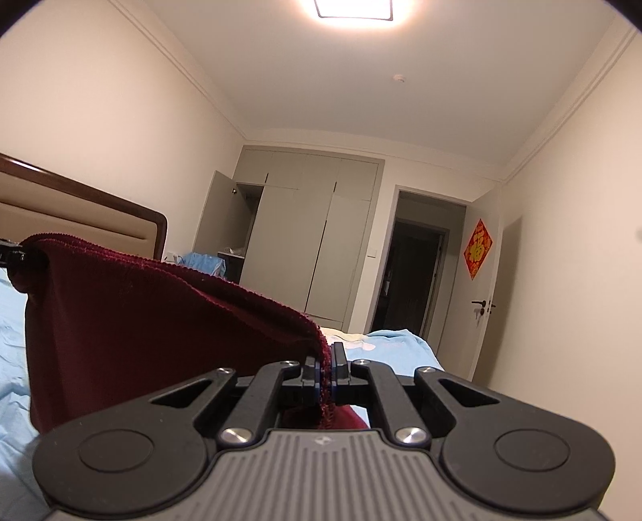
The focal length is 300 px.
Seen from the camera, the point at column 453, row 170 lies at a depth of 300.2 cm.
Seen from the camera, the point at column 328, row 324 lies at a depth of 309.1 cm.
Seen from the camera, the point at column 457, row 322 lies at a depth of 263.4 cm.
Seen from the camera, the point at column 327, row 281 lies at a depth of 313.9 cm.
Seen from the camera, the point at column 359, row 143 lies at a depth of 322.3 cm.
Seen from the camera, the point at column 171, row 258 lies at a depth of 276.6 cm.
